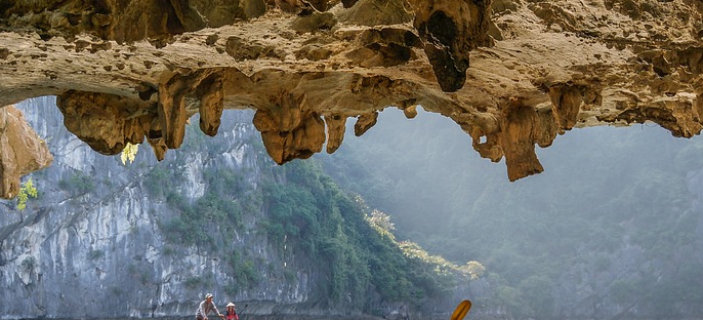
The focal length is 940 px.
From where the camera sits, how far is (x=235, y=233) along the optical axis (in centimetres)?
5903

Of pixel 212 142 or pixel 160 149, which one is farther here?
pixel 212 142

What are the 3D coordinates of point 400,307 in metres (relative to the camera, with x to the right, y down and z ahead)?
(3.19, 9.54, 61.85)

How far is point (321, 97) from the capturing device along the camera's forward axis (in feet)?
36.2

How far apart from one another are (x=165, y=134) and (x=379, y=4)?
128 inches

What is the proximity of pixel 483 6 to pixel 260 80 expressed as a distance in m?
3.96

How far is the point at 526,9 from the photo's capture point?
7.92 m

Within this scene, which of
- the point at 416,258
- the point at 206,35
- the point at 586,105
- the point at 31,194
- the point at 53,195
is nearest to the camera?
the point at 206,35

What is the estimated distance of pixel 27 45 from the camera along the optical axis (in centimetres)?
859

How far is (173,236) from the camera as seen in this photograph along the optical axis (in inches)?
2226

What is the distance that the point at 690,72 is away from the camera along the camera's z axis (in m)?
9.01

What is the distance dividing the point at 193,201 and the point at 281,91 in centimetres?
4871

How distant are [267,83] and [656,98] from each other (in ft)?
15.0

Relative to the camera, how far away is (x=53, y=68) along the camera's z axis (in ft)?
30.8

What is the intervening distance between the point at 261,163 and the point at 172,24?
5475cm

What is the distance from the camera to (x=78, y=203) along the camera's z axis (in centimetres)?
5342

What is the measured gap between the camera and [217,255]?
57448 mm

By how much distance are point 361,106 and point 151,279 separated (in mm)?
44745

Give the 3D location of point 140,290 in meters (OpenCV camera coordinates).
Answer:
(-11.57, 7.17, 53.13)

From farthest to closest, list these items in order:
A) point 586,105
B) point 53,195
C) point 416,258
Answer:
point 416,258 → point 53,195 → point 586,105

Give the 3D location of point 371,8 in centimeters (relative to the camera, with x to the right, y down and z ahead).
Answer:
(17, -130, 806)

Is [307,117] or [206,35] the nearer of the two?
[206,35]

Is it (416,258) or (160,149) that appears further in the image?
(416,258)
